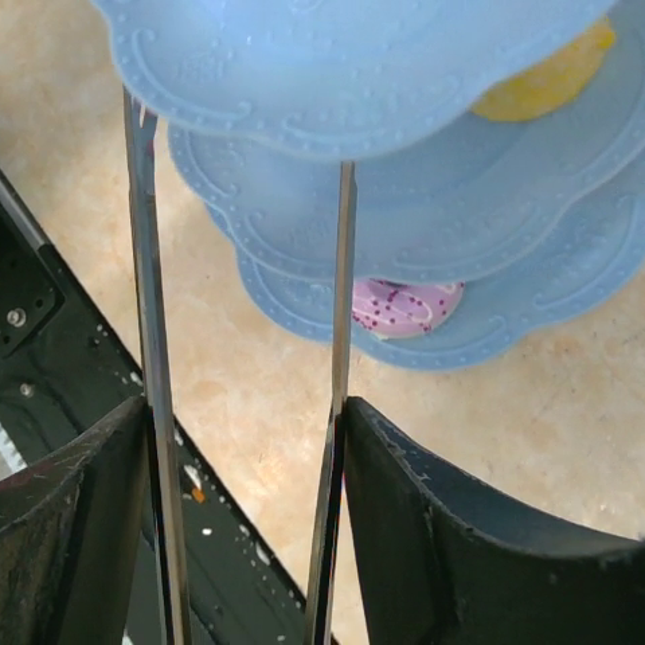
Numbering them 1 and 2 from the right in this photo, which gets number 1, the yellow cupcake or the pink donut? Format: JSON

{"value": "the yellow cupcake"}

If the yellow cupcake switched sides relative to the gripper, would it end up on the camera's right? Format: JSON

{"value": "no"}

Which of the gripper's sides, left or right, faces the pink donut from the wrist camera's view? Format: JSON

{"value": "right"}

